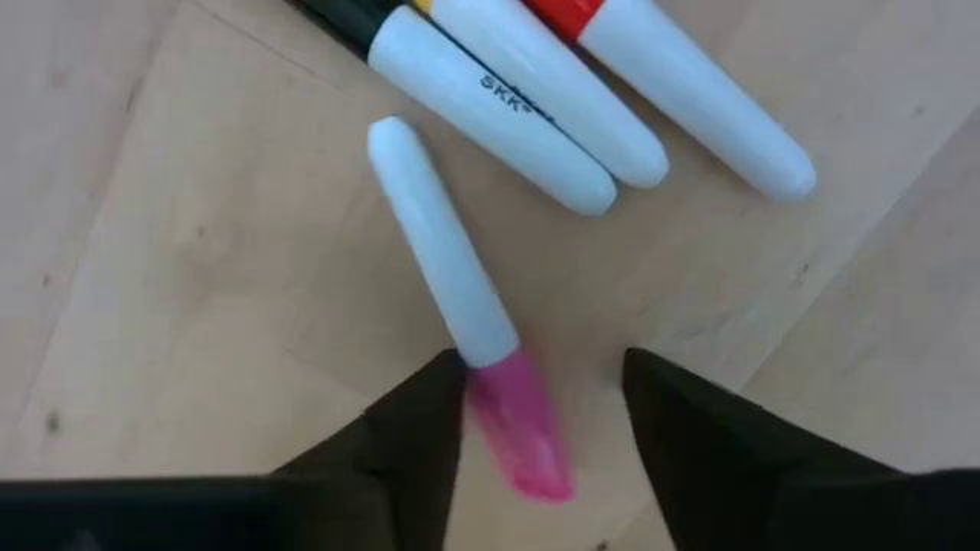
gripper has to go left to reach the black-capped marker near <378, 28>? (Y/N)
Y

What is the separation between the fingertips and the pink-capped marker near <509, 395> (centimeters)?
1.0

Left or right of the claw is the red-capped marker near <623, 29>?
right

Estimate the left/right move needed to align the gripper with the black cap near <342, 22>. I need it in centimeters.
3.6 left

